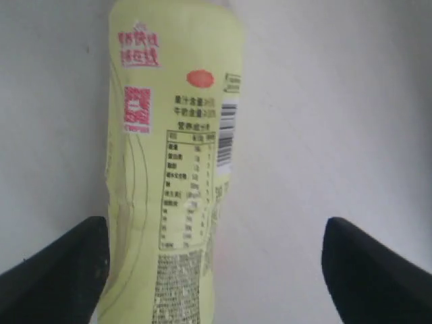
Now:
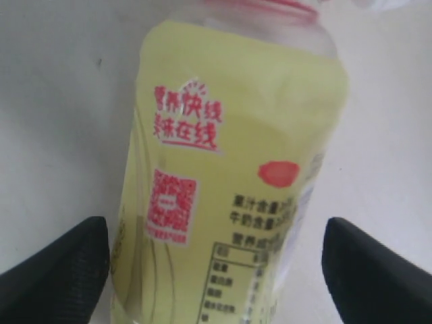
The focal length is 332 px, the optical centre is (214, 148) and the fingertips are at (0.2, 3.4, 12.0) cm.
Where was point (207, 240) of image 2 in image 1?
[162, 128]
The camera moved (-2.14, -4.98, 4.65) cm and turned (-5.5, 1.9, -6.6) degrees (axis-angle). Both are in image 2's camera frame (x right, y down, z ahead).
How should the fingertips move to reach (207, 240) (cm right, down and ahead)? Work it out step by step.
In image 1: (162, 128)
Lens distortion: small
Corrected for the turn = (162, 128) rotated by (5.5, -1.9, 6.6) degrees = (155, 89)
Disparity in y = 89 - 240 = -151 px
Pixels from centre = 89 - 148 = -59 px
Depth = (focal length · move down - pixels from centre · move ahead) / disparity = (332 · (-4.98) - (-59) · 4.65) / (-151) = (-1653.36 - (-274.35)) / (-151) = -1379.01 / (-151) = 9.1 cm
Right of the camera = (x - centre x) · depth / focal length = (207 - 214) · 9.1 / 332 = -0.2 cm
Down from the camera = (y - centre y) · depth / focal length = (240 - 148) · 9.1 / 332 = 2.5 cm
From the fingertips = (right, down, depth) - fingertips = (-0.2, 2.5, 9.1) - (0.2, 3.4, 12.0) = (-0.4, -0.9, -2.9) cm
If I closed now, would that point be between the fingertips? maybe
